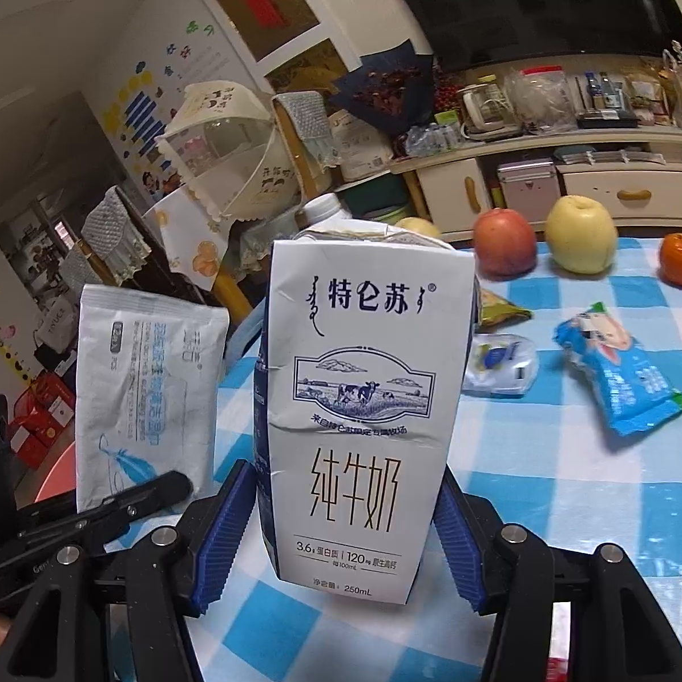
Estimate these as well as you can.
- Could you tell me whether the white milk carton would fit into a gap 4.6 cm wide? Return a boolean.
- false
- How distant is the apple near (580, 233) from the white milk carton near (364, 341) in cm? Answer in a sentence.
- That's roughly 29.4 cm.
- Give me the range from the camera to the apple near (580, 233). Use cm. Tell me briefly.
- Roughly 25.0 cm from the viewpoint.
